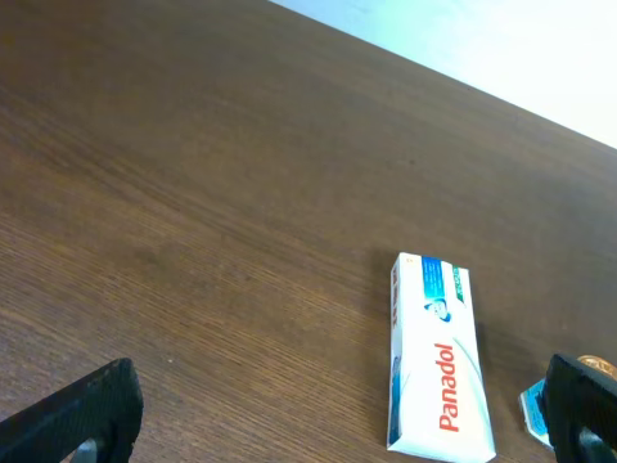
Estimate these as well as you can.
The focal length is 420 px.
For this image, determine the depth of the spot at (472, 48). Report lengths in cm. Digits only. 52.1
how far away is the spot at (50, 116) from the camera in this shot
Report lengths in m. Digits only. 0.335
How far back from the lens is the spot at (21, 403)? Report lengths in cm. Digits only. 20.2
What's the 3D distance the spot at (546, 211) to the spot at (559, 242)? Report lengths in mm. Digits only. 42
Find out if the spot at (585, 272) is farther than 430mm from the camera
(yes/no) No
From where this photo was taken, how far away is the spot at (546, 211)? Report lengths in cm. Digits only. 39.3
